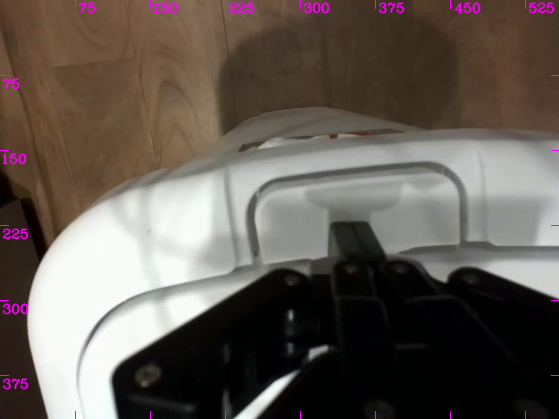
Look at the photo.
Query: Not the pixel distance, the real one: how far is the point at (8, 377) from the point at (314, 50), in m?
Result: Somewhere around 0.700 m.
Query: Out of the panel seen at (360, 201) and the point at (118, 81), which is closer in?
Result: The panel seen at (360, 201) is closer to the camera.
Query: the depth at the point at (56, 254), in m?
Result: Approximately 0.178 m.
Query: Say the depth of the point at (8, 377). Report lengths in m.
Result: The depth is 0.644 m.
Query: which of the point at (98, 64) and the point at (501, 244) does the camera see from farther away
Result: My answer is the point at (98, 64).
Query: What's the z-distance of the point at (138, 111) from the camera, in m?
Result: That's 0.731 m.
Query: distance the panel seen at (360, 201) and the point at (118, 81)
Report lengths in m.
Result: ~0.659 m
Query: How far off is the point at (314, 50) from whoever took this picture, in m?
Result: Looks like 0.704 m.
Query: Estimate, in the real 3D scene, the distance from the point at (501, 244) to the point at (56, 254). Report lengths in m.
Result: Roughly 0.184 m.
